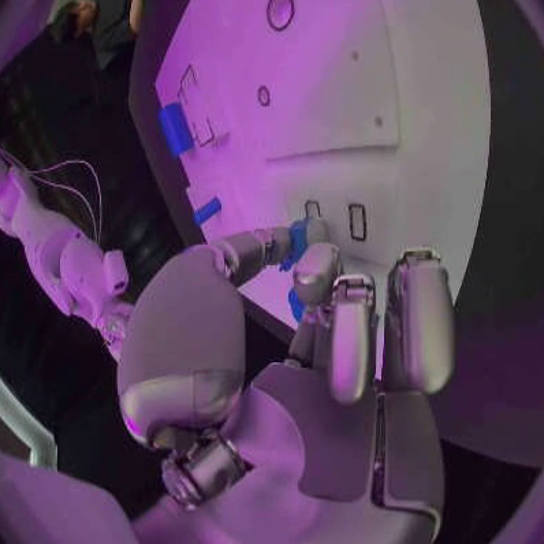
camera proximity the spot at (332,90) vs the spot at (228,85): the spot at (332,90)
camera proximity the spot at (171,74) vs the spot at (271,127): the spot at (271,127)
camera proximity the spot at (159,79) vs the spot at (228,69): the spot at (228,69)
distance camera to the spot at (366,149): 0.093 m
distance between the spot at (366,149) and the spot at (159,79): 0.324 m
